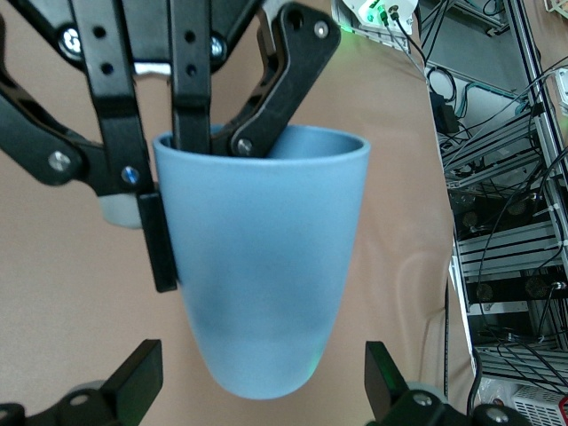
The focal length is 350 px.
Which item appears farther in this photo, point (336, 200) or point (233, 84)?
point (233, 84)

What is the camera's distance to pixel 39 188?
442 mm

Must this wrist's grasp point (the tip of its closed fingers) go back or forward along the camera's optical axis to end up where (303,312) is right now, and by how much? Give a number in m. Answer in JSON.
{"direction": "back", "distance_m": 0.035}

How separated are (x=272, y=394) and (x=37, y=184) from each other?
45.0 cm

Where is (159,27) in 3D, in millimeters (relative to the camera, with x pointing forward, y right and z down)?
(107, -40, -59)

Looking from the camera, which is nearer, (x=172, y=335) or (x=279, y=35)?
(x=279, y=35)

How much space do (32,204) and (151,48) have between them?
1.416 feet

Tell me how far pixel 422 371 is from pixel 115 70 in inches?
26.73

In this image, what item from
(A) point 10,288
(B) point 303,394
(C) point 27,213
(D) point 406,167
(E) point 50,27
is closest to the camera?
(E) point 50,27

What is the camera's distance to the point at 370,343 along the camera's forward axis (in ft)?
0.477

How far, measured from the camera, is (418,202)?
0.733 m

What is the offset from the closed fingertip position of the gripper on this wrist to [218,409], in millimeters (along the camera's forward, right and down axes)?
(297, -82, 198)

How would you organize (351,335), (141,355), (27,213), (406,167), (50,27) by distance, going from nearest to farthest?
(50,27), (141,355), (27,213), (351,335), (406,167)

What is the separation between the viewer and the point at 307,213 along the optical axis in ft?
0.360

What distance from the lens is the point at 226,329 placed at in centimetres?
13.1

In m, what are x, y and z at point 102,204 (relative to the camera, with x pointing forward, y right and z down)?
(0.120, -0.064, -0.004)

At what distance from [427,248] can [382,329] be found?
0.206m

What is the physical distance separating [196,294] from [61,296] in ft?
1.269

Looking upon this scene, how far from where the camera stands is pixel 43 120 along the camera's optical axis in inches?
4.31

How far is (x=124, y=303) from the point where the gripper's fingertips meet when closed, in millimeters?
352

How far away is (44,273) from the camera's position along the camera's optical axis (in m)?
0.420

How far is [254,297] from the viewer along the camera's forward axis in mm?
122

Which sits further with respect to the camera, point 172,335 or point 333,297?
point 172,335

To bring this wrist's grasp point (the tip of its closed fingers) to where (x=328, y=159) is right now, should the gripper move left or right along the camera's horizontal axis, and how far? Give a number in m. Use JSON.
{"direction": "right", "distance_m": 0.023}

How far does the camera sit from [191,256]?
0.120 metres

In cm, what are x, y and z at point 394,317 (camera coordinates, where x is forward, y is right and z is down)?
(62.5, 19.6, 18.3)

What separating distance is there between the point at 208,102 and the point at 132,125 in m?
0.026
